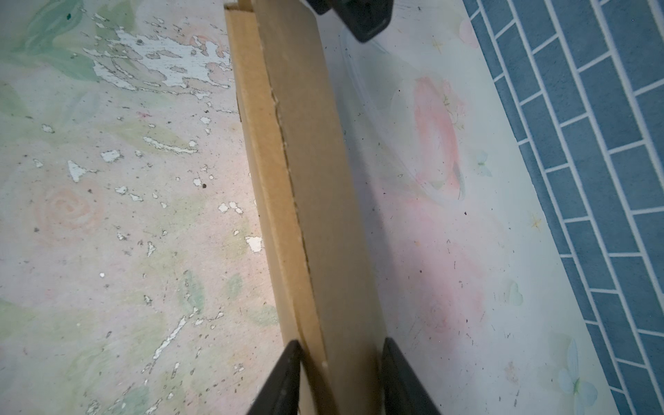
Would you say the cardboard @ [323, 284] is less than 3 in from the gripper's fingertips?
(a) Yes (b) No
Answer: a
